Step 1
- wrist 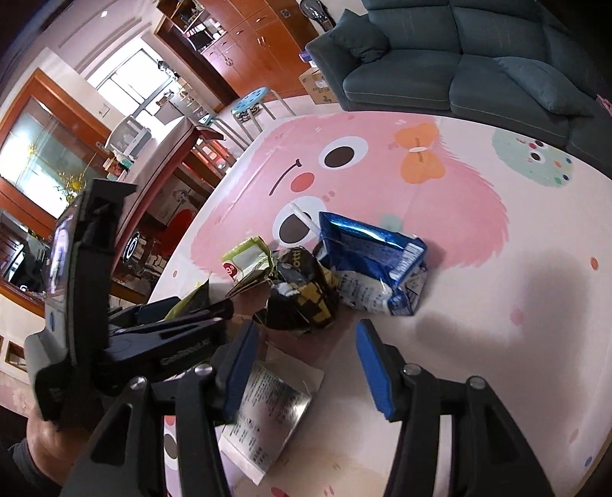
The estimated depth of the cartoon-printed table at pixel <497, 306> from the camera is 0.132 m.
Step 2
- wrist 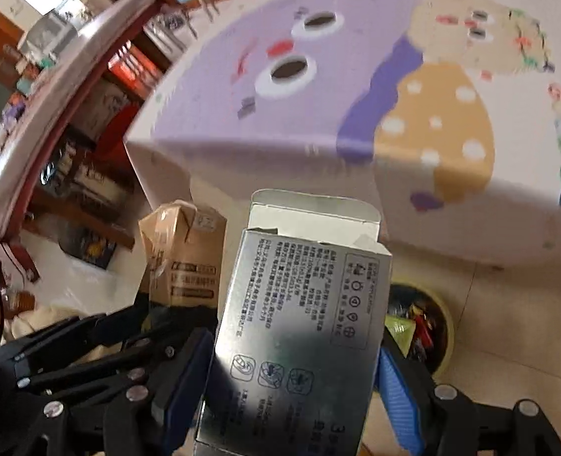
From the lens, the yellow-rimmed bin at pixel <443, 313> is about 0.501 m away.
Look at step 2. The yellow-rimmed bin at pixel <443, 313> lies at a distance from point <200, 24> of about 2.664 m.
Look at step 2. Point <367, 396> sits 0.089 m from the camera.
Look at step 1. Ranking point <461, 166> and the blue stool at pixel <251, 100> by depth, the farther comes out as the blue stool at pixel <251, 100>.
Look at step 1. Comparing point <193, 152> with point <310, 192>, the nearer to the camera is point <310, 192>.
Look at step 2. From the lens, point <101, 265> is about 1.322 m away.
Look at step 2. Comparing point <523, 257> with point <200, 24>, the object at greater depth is point <200, 24>.
